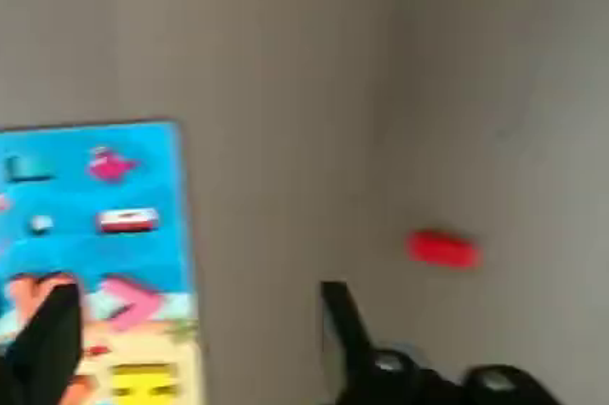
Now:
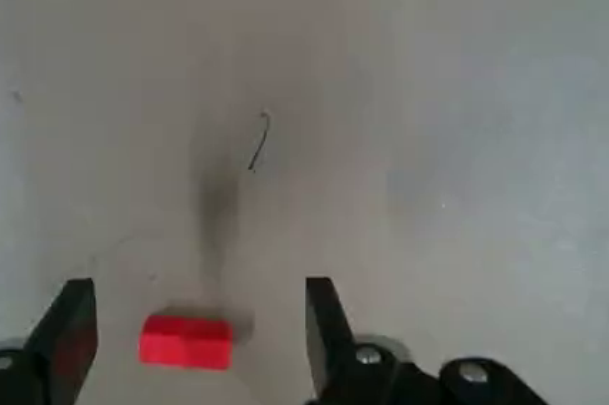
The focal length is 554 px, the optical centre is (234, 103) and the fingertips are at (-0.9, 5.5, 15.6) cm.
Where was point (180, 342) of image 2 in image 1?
[438, 247]
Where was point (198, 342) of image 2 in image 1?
[451, 248]
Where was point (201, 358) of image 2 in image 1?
[455, 259]
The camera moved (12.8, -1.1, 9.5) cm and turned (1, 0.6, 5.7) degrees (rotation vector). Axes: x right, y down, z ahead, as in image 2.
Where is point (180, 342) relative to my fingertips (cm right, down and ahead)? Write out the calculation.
Same point in image 1: (438, 247)
Lens distortion: small
With the camera's turn undone = (438, 247) rotated by (-1, -0.6, -5.7) degrees = (446, 236)
Shift in x = 446 − 180 = 266 px
Pixels from centre = 446 − 234 = 212 px
Depth = (focal length × move right − pixels from centre × move ahead) / shift = (554 × 12.8 − 212 × 9.5) / 266 = (7091.2 − 2014) / 266 = 5077.2 / 266 = 19.1 cm
Right of the camera = (x − centre x) × depth / focal length = (180 − 234) × 19.1 / 554 = -1.9 cm
Down from the camera = (y − centre y) × depth / focal length = (342 − 103) × 19.1 / 554 = 8.2 cm
From the fingertips = (right, down, depth) − fingertips = (-1.9, 8.2, 19.1) − (-0.9, 5.5, 15.6) = (-1.0, 2.7, 3.5) cm
If I closed now, would that point be between the fingertips? no
